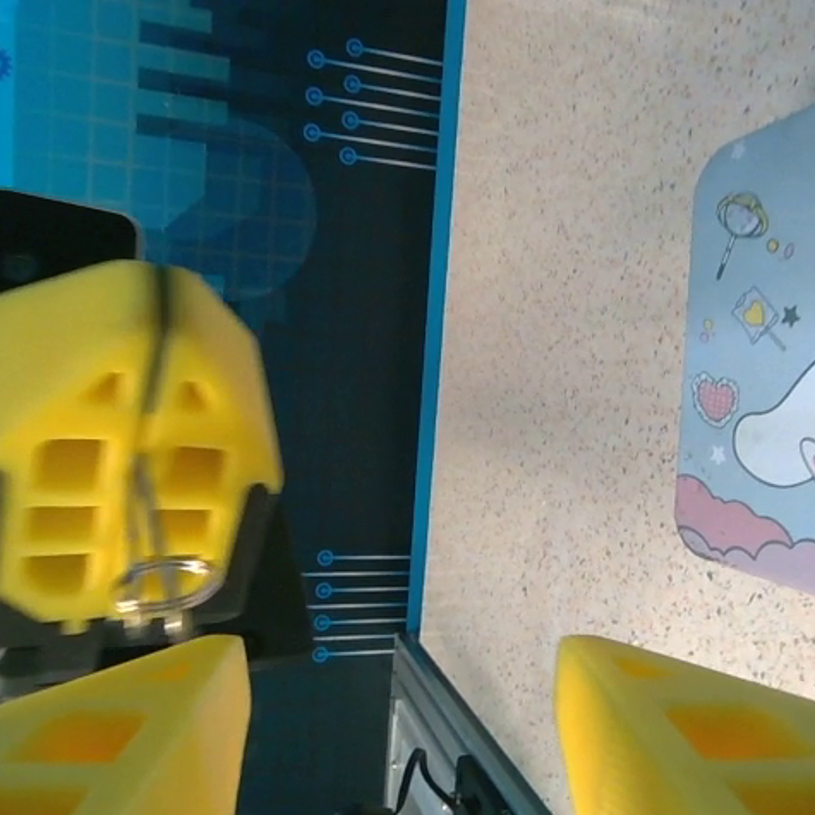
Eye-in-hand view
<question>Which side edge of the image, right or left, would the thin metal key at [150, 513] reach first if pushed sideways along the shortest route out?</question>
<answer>Left.</answer>
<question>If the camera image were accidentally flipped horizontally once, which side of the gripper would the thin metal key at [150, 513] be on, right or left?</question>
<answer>Right.</answer>
